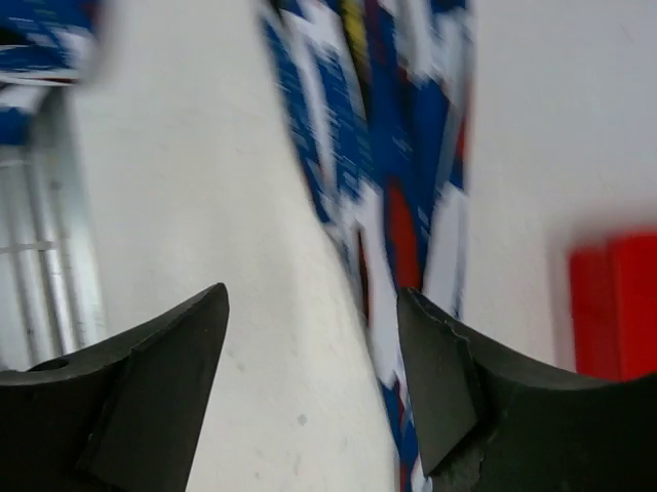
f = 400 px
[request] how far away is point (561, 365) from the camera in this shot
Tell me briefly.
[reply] Roughly 39.0 centimeters from the viewpoint.
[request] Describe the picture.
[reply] A gripper's two dark fingers are open over a white surface with a long strip of blue, white and red striped material, a bright red object to the right, and more blue patterned material at the top left.
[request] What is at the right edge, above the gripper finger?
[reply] A bright red, boxy object
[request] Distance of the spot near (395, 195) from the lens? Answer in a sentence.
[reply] It's 36.7 centimeters away.
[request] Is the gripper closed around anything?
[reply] No, its jaws are open
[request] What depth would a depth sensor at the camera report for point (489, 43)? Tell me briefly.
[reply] 37.4 centimeters, roughly.
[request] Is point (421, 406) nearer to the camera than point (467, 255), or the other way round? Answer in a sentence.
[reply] Point (421, 406) is nearer.
